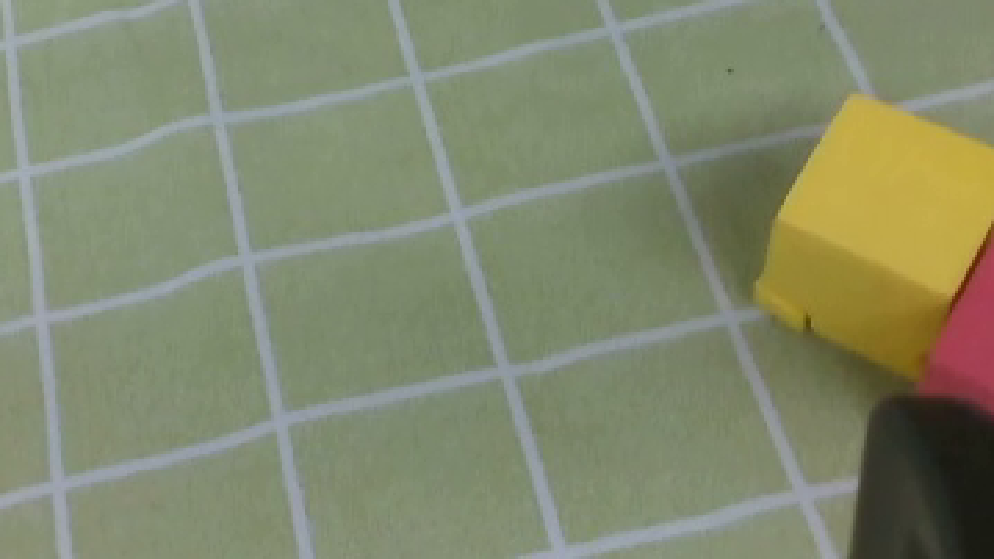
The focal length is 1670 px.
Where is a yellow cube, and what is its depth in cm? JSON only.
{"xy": [895, 203], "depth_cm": 32.4}
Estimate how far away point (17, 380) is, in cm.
36.7
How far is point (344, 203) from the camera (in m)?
0.384
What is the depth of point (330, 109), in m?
0.401
